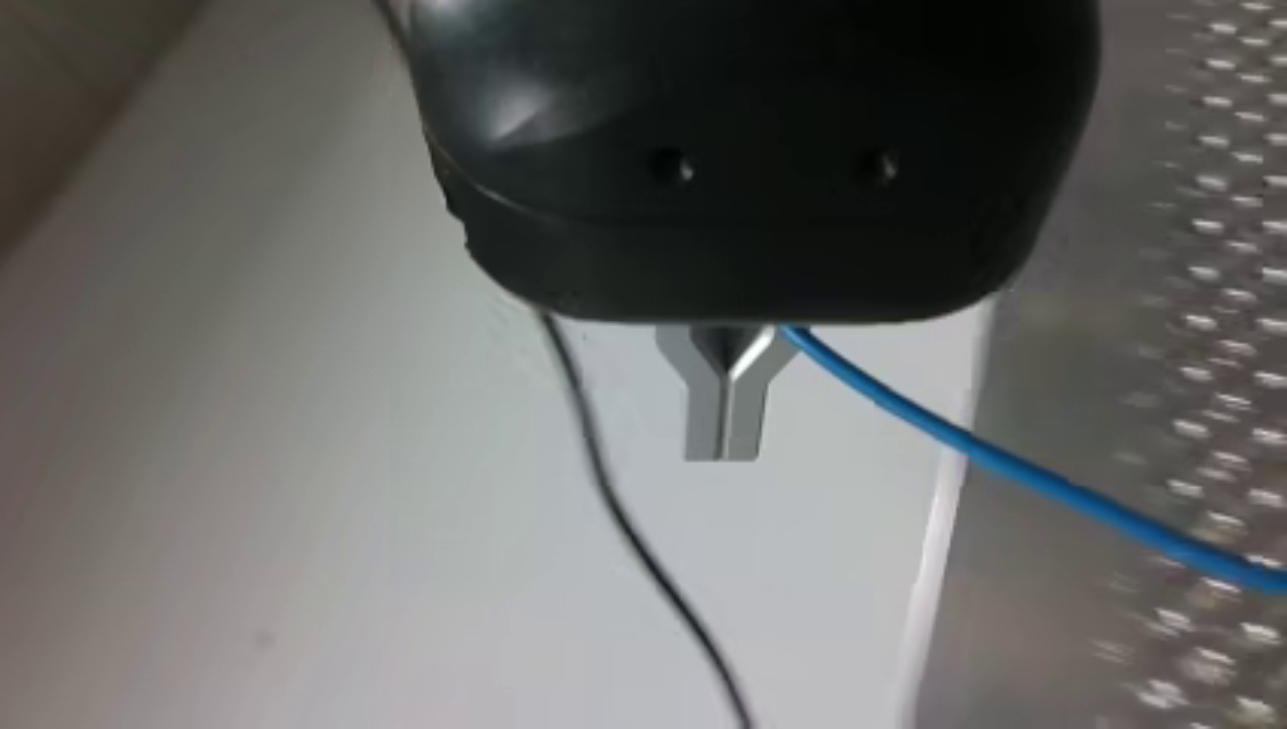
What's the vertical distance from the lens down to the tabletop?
about 27.6 cm
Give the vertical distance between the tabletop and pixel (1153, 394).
about 0.0 cm
